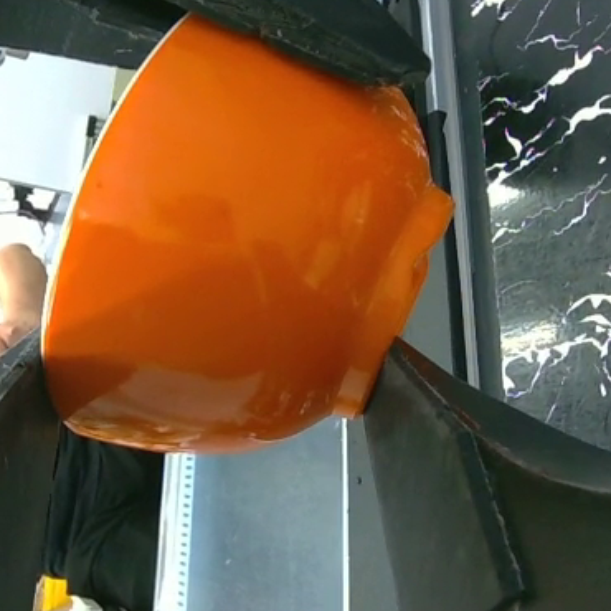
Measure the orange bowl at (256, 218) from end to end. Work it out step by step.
Physical size: about 7.9 cm
Edge pixels: (176, 450), (311, 70)
Size in pixels = sqrt((311 - 176)^2 + (450 - 70)^2) = 403 px
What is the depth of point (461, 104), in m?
0.464
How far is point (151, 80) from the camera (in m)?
0.110
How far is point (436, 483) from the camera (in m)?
0.091
